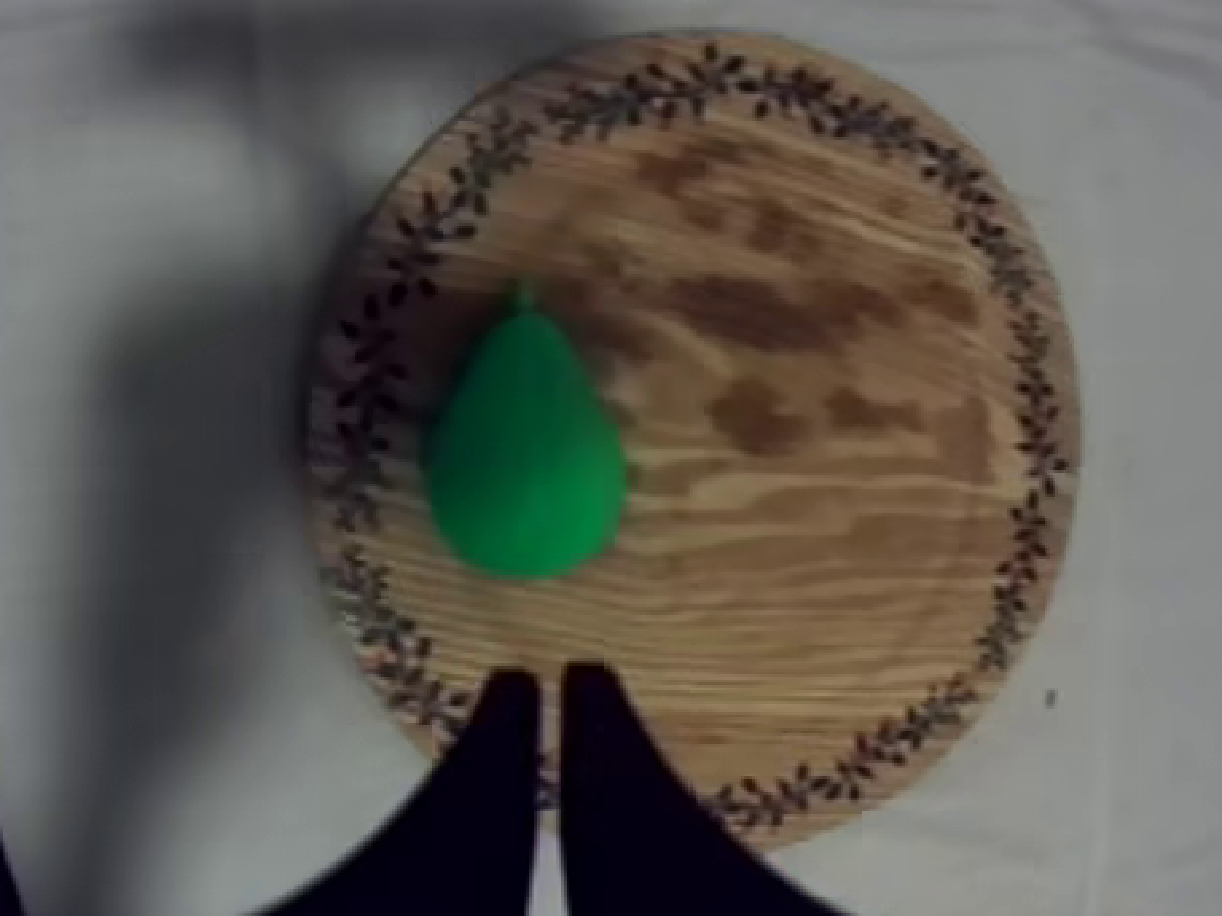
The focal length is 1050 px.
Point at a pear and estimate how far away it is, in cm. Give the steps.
Pixel: (527, 458)
Edges: (465, 364), (576, 567)
Span in the image = sqrt((576 - 465)^2 + (567 - 364)^2) = 231 px
Physical span: about 7.0 cm
Depth = focal length * physical span / span in the image = 1050 * 7.0 / 231 = 31.8 cm
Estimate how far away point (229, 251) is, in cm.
32.1
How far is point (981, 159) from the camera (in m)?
0.377
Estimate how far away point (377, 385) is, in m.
0.332
